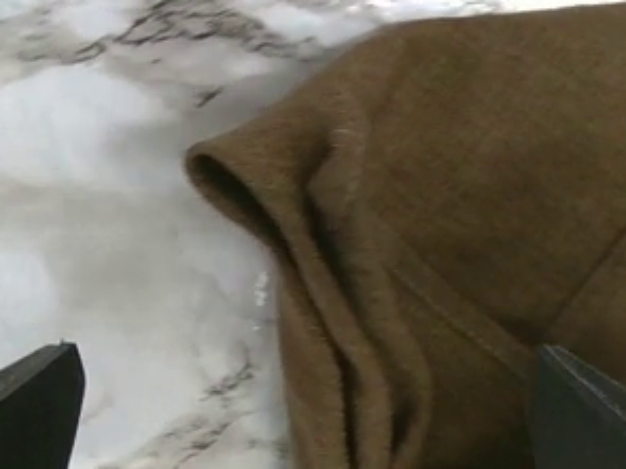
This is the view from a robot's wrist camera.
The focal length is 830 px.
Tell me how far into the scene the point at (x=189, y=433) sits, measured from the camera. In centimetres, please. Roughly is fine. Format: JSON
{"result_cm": 25}

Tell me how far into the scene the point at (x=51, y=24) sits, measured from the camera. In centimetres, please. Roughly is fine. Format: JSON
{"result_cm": 21}

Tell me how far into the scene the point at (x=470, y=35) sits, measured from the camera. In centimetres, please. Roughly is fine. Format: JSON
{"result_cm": 23}

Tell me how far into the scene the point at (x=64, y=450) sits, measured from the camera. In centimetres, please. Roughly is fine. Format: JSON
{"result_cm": 14}

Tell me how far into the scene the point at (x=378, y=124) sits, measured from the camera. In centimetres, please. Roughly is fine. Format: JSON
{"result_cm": 23}

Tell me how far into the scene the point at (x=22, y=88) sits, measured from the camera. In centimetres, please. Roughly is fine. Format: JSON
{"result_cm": 22}

